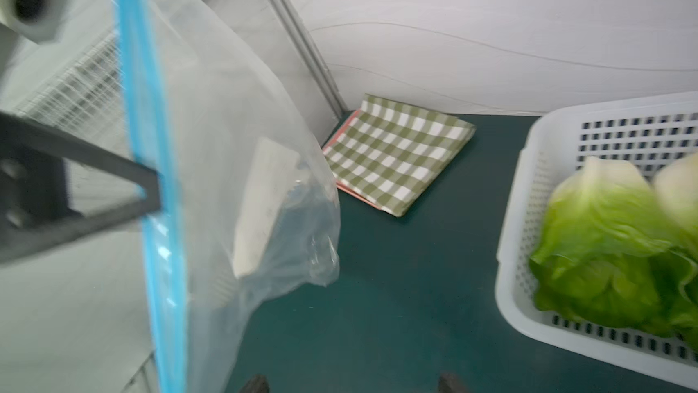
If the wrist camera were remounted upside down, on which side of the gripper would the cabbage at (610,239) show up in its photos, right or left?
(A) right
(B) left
B
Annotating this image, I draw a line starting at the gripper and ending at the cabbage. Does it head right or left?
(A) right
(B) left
A
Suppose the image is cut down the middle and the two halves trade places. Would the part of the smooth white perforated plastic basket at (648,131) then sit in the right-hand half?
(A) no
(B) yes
A
